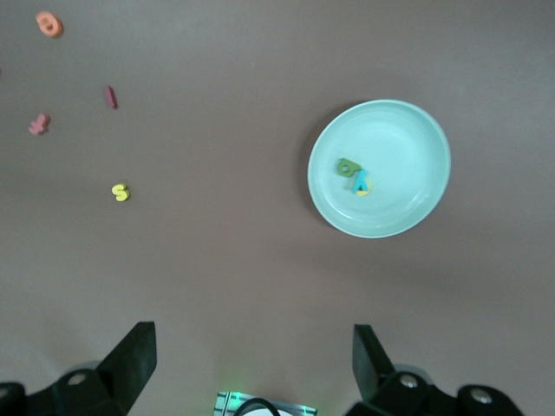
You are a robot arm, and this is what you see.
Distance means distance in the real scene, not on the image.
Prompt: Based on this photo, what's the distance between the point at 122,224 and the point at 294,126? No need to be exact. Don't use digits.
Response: Thirty-one centimetres

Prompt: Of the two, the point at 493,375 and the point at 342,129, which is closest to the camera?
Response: The point at 342,129

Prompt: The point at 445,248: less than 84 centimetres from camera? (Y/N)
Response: Y

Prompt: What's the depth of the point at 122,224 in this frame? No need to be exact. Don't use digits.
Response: Fifty-three centimetres

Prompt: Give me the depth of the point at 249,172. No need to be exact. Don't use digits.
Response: Fifty centimetres

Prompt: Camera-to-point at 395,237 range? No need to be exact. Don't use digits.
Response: Fifty-three centimetres

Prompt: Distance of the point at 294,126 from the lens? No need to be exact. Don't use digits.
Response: Forty-eight centimetres

